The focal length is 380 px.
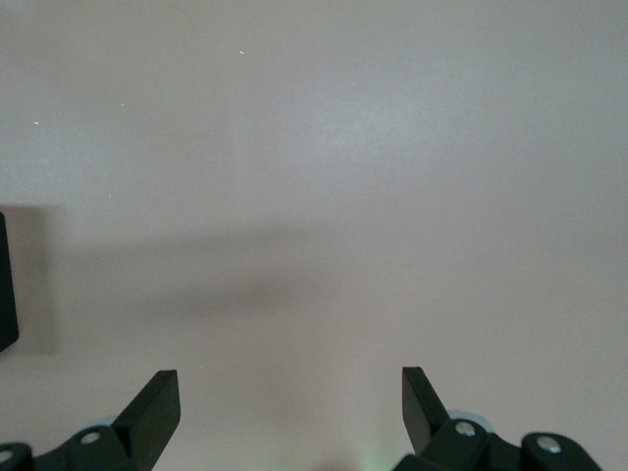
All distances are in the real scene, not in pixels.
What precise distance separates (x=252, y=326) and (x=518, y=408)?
0.492 metres

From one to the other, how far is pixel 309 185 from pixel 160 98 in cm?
26.5

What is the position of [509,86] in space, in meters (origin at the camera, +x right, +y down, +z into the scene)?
(0.296, -0.230, 0.576)

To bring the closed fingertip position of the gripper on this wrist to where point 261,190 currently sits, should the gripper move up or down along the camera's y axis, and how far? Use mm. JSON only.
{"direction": "up", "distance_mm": 133}

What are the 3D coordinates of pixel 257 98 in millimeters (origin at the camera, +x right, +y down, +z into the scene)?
(-90, -212, 580)

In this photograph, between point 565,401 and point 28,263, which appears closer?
point 28,263

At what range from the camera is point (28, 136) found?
1.927ft

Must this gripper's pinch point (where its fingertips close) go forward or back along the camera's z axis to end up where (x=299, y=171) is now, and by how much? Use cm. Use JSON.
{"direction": "forward", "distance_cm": 43.4}

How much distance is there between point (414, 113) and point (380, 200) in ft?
0.471

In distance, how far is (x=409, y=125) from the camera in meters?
0.587

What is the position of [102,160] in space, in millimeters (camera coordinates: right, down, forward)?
(-337, -121, 594)

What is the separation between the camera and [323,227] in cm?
61.3

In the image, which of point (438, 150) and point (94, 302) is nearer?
point (438, 150)

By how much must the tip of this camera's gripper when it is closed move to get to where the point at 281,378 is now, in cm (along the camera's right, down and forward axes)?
(-5.1, 18.5, 49.3)

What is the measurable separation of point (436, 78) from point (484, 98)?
0.267 ft

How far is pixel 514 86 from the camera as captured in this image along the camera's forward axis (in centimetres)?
57.6

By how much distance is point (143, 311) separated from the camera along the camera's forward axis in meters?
0.636

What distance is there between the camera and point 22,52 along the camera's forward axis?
0.568 m

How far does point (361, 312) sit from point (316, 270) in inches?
4.14

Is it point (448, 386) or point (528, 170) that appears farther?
point (448, 386)

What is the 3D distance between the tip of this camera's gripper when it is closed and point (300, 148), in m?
0.472

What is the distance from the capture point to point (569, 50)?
0.567 metres

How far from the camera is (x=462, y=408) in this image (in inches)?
26.29

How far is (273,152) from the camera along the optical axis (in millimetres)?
593

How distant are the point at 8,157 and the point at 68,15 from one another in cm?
23.7
